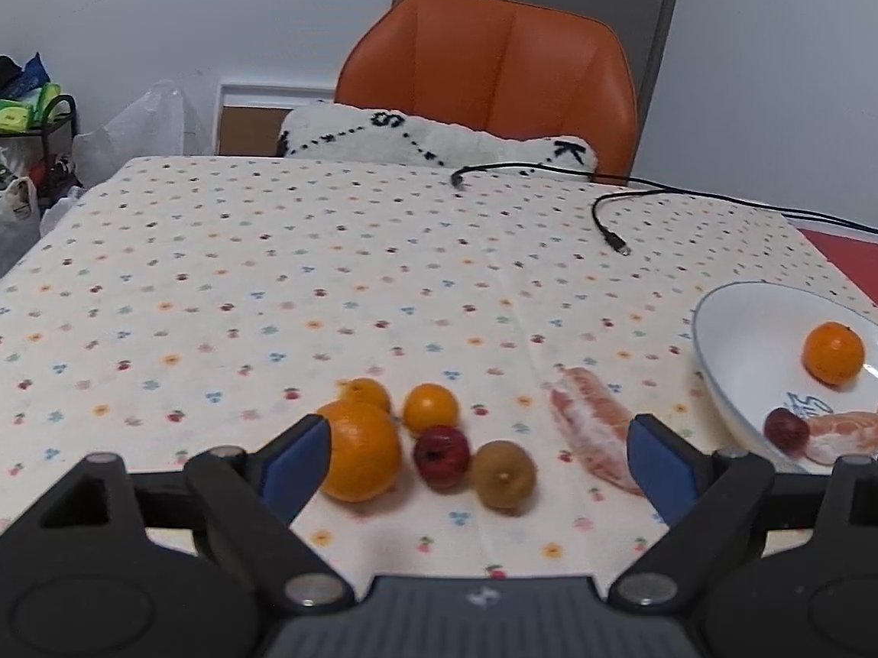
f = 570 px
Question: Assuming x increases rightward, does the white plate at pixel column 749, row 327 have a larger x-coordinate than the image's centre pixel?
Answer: yes

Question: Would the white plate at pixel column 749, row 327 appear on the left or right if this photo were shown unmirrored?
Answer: right

